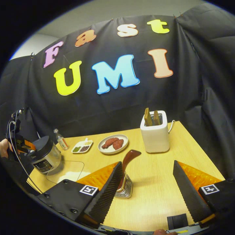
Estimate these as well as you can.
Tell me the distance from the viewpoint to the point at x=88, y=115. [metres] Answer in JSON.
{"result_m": 0.925}
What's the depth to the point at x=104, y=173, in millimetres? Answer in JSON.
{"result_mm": 108}
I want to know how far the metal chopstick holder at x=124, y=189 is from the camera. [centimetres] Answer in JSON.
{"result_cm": 24.3}
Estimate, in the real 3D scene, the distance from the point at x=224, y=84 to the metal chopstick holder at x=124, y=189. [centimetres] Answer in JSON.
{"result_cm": 90.1}
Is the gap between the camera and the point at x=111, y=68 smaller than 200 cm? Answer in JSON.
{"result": true}
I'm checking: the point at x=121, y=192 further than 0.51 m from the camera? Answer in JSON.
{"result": false}
